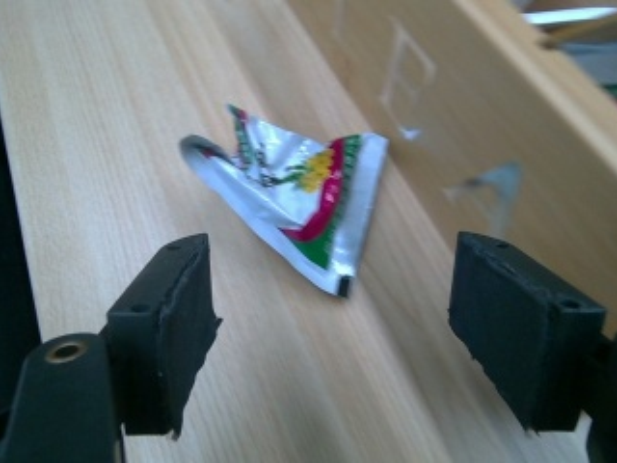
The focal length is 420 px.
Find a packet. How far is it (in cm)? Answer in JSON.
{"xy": [297, 184], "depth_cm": 15.7}
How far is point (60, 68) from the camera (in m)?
0.204
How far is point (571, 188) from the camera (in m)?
0.096
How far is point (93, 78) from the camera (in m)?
0.201
